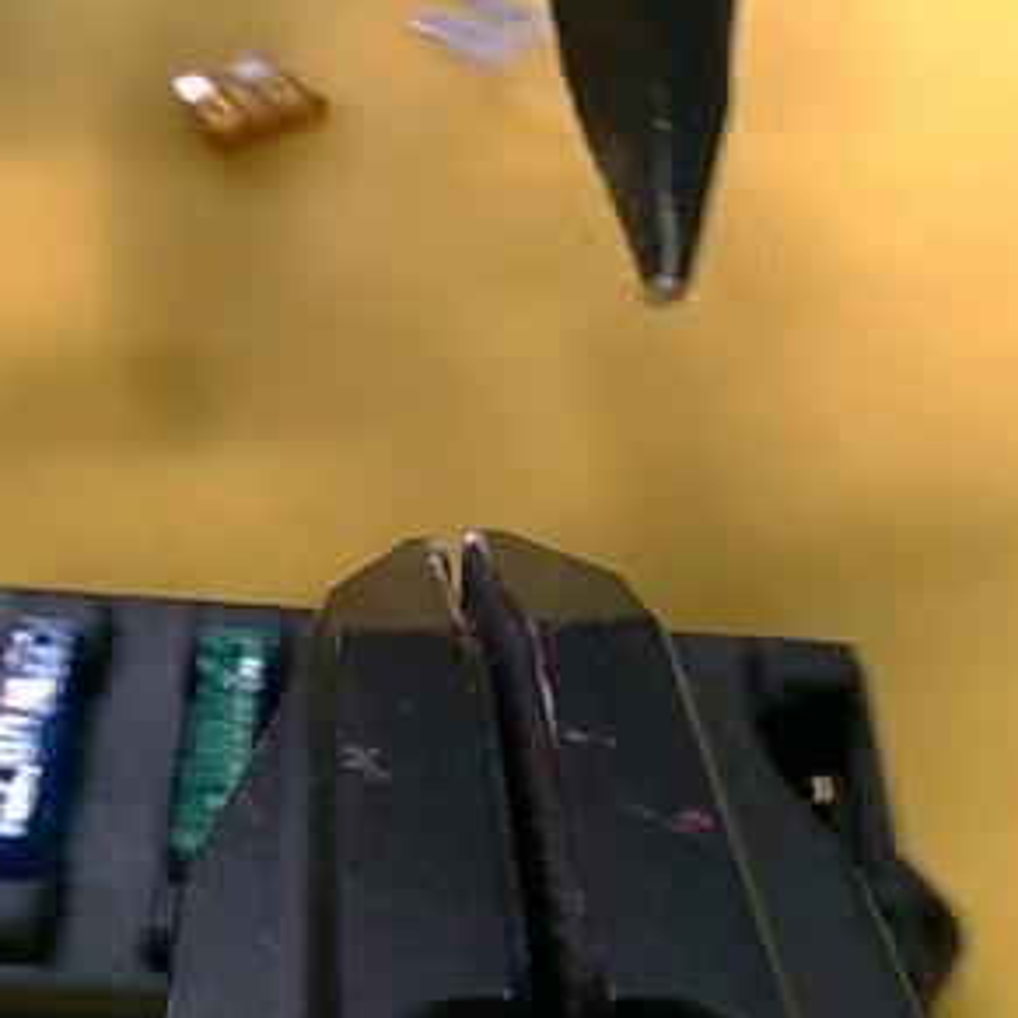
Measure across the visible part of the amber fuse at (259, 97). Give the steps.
Actual size ≈ 1.7 cm
Endpoints: (193, 114), (305, 86)
Size in the image = sqrt((305 - 193)^2 + (114 - 86)^2) = 115 px
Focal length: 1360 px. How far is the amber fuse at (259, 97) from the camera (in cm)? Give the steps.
Distance = focal length * actual size / size in the image = 1360 * 1.7 / 115 = 20.1 cm
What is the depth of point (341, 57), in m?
0.205
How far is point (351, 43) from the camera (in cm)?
20.7
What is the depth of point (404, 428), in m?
0.165
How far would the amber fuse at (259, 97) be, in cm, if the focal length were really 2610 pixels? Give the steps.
Distance = focal length * actual size / size in the image = 2610 * 1.7 / 115 = 38.6 cm
